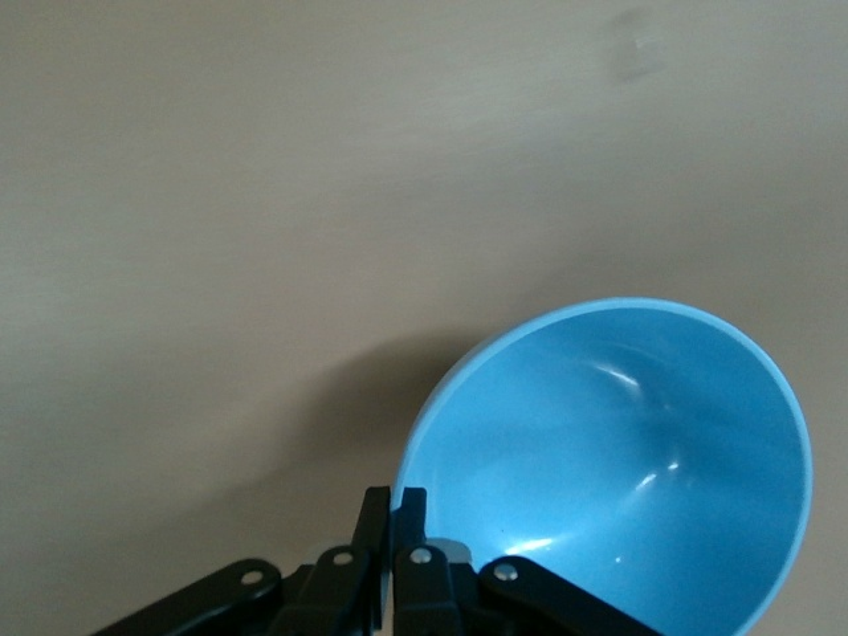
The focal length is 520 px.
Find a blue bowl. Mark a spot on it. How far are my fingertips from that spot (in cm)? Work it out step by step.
Where the fingertips would meet: pixel (395, 517), depth ≈ 16.4 cm
Blue bowl: pixel (616, 443), depth ≈ 18.9 cm
Ahead = object depth − fingertip depth = 18.9 − 16.4 = 2.5 cm
Right of the fingertips ≈ 8.0 cm
Down from the fingertips ≈ -1.8 cm
Straight-line distance = √(ahead² + right² + down²) = √(2.5² + 8.0² + (-1.8)²) = 8.6 cm
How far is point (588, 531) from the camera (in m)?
0.18
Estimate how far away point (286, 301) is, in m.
0.21
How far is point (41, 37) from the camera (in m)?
0.17
